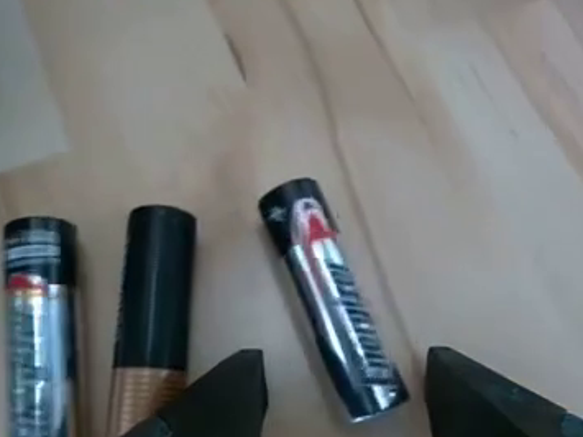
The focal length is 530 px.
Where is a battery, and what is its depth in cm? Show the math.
Pixel: (293, 206)
Edges: (282, 184), (381, 413)
Span in the image = sqrt((381 - 282)**2 + (413 - 184)**2) = 249 px
Real span ~ 4.9 cm
Depth = focal length * real span / span in the image = 530 * 4.9 / 249 = 10.4 cm
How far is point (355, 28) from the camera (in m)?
0.133
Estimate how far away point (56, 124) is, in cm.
12.1
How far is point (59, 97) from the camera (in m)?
0.122
